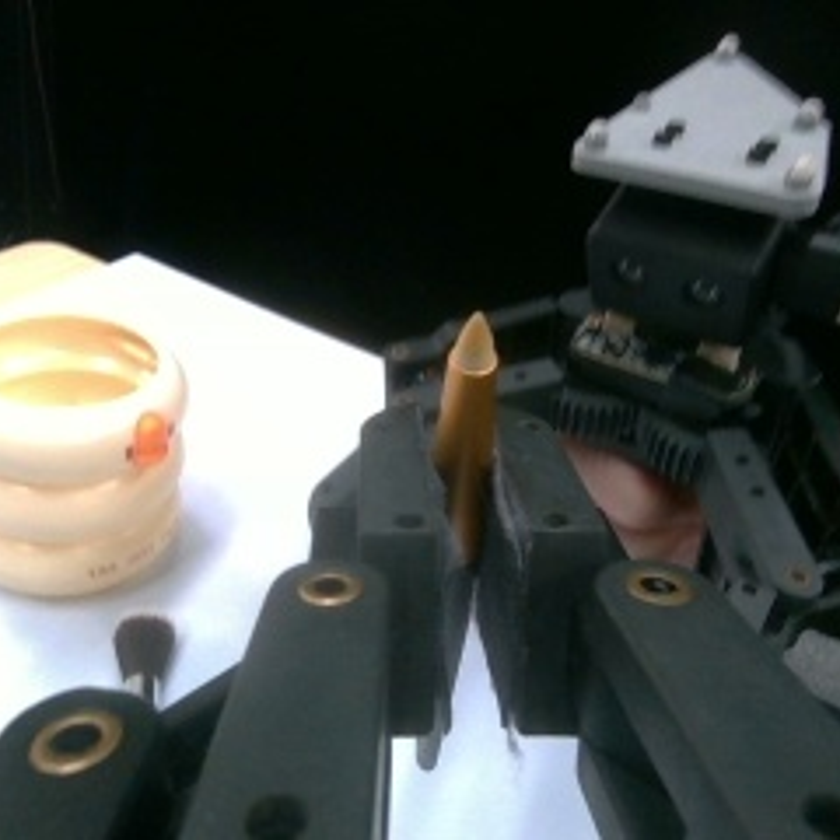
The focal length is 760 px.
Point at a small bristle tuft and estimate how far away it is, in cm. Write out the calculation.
Location: (145, 649)
Opposite edges: (117, 661), (173, 661)
Apparent span = 173 − 117 = 56 px
Actual span ≈ 2.2 cm
Depth = focal length × actual span / apparent span = 760 × 2.2 / 56 = 29.9 cm
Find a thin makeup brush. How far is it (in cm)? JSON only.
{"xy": [463, 435], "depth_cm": 9.1}
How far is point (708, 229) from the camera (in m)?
0.199
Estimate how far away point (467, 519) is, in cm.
9.5
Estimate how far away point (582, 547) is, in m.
0.077
